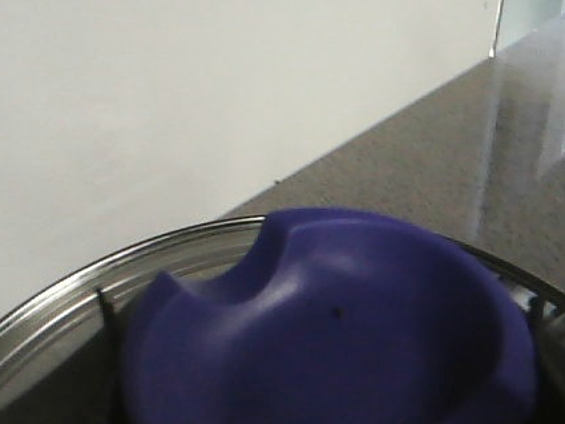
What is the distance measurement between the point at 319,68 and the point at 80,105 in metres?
0.201

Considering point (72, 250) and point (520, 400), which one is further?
point (72, 250)

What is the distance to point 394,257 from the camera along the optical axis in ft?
0.359

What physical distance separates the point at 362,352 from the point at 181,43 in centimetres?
32.2

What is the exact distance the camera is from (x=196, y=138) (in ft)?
1.419

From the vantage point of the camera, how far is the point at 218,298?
10.6 centimetres

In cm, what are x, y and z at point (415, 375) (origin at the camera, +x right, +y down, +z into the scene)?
(2.0, 2.4, 10.0)

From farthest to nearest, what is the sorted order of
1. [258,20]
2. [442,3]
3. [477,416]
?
[442,3]
[258,20]
[477,416]

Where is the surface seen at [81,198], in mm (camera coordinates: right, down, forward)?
(-115, -8, 387)

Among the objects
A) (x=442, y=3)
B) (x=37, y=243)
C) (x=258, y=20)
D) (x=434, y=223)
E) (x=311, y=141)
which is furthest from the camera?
(x=442, y=3)

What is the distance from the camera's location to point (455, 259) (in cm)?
10.6

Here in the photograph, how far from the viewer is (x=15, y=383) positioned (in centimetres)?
8.7

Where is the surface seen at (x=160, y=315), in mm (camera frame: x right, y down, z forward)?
(-18, 15, 100)

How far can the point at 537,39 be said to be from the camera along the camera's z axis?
0.763m

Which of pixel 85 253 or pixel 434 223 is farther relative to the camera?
pixel 434 223

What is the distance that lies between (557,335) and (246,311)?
5.2cm

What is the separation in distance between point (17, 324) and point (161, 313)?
69 millimetres

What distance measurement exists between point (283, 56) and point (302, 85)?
0.119 ft

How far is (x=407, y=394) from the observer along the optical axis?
9.9 centimetres

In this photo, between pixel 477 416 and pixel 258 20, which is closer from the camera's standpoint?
pixel 477 416

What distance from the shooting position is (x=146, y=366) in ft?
0.310

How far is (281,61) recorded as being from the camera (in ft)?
1.515

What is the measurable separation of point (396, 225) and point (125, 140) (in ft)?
1.000
